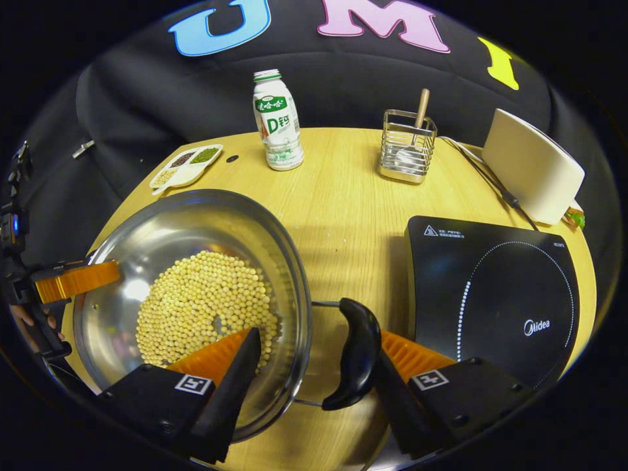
- From this vantage point, how far off is the white drink bottle located at column 277, row 111?
A. 122 cm
B. 42 cm
C. 72 cm
D. 25 cm
- D
- Pixel column 199, row 377 and the steel pot located at column 161, row 242: which one is nearer to the camera?
A. pixel column 199, row 377
B. the steel pot located at column 161, row 242
- A
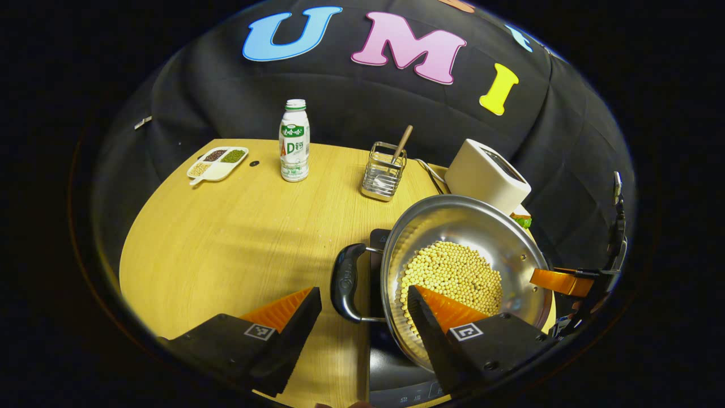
- From this vantage point, how far off is the wooden table located at column 226, row 243?
A. 24 cm
B. 17 cm
C. 12 cm
- A
- The steel pot located at column 453, row 224 and the milk bottle located at column 294, row 147: which one is nearer to the camera?
A. the milk bottle
B. the steel pot
- B
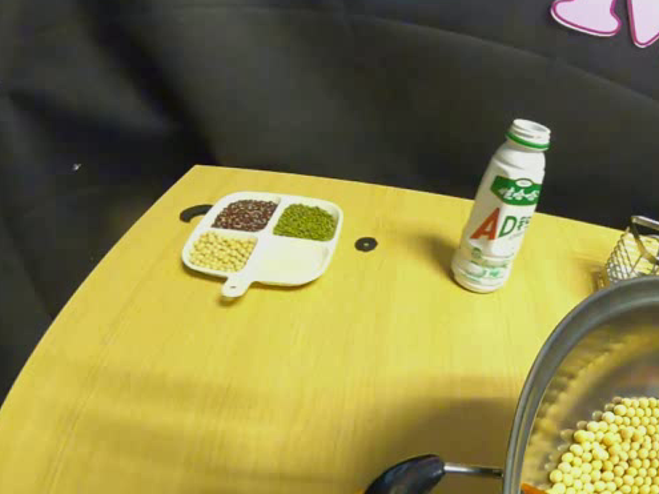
- From this vantage point, how far off is pixel column 655, row 64?
A. 27 cm
B. 49 cm
- B
- Pixel column 181, row 468 and the divided bean dish located at column 264, row 240: which one is nearer to the camera?
A. the divided bean dish located at column 264, row 240
B. pixel column 181, row 468
- B
